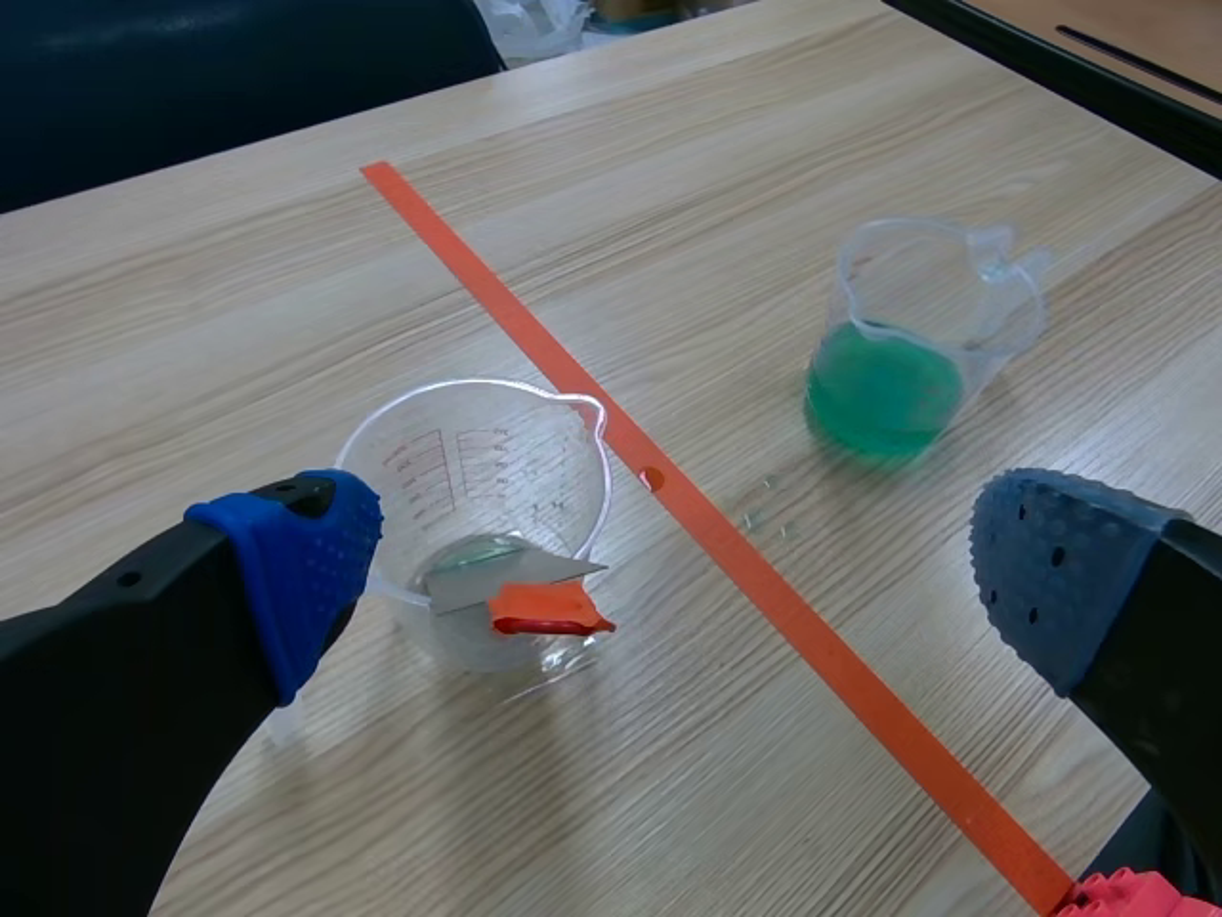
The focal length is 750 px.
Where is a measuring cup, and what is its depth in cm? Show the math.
Position in the image: (930, 310)
Opposite edges: (917, 451), (938, 221)
Apparent span = sqrt((938 - 917)**2 + (451 - 221)**2) = 231 px
Actual span ~ 11.2 cm
Depth = focal length * actual span / apparent span = 750 * 11.2 / 231 = 36.4 cm
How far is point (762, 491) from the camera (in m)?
0.364
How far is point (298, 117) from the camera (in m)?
0.556
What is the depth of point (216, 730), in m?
0.081
